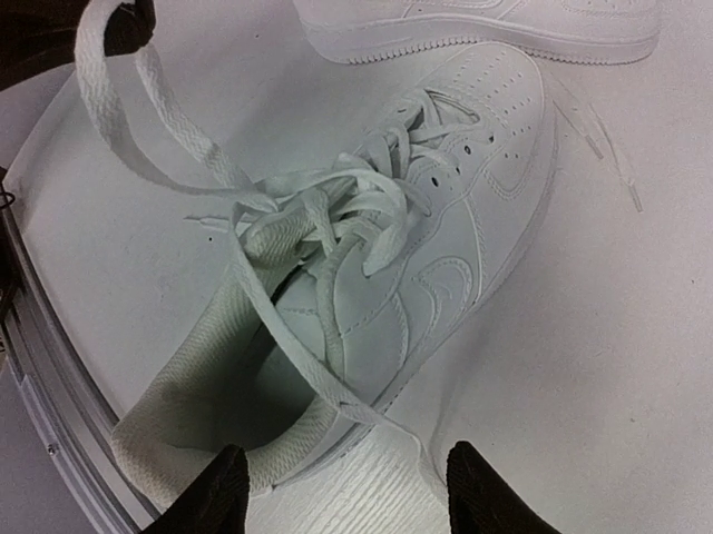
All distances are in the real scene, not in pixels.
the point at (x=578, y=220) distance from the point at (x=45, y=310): 17.8 inches
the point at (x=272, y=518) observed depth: 7.8 inches
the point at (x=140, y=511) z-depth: 8.3 inches
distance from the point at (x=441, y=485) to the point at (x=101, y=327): 11.1 inches
